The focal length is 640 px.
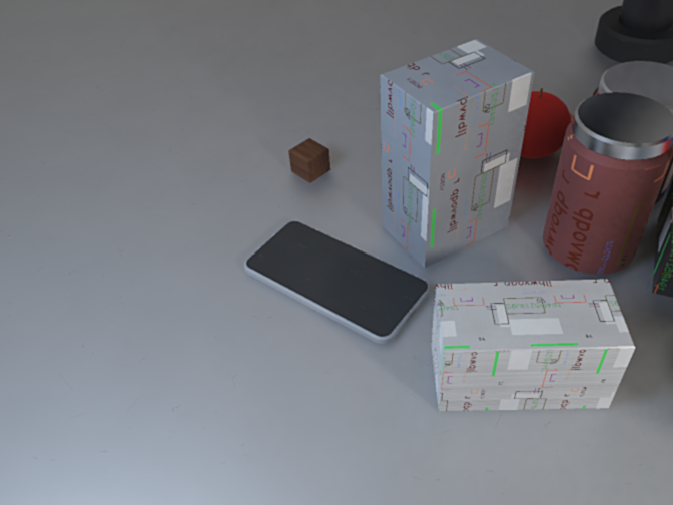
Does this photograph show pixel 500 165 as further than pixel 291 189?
No

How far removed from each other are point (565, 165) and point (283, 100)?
391 millimetres

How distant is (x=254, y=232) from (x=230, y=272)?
0.054 m

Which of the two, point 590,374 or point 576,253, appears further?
point 576,253

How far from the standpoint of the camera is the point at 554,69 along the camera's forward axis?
0.806 meters

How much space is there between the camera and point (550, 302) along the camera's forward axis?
0.447m

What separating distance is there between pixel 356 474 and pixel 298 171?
1.105 feet

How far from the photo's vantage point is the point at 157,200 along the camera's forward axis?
66.9 centimetres

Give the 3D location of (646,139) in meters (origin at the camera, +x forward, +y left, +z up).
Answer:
(0.466, -0.225, 0.082)

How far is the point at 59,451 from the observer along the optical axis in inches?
18.50

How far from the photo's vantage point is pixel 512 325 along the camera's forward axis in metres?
0.434

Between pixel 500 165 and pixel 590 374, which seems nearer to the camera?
pixel 590 374

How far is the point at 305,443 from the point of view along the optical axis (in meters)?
0.463

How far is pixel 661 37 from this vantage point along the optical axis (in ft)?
2.550

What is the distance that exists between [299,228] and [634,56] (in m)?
0.490

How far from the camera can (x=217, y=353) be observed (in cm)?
52.4

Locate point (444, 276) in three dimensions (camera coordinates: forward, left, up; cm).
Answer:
(57.0, -9.5, -2.1)
